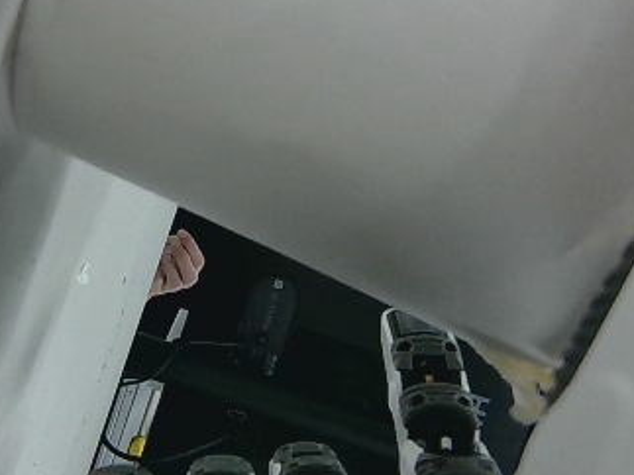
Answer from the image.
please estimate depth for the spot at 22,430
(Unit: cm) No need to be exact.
Roughly 28 cm from the viewpoint.
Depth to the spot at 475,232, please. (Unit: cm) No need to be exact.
I'd say 14 cm.
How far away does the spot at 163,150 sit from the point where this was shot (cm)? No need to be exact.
It's about 15 cm away.
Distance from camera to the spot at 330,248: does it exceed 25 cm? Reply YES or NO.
NO
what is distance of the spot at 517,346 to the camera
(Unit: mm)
148 mm from the camera.
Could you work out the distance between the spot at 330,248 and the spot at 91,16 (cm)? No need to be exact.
Roughly 5 cm in a straight line.
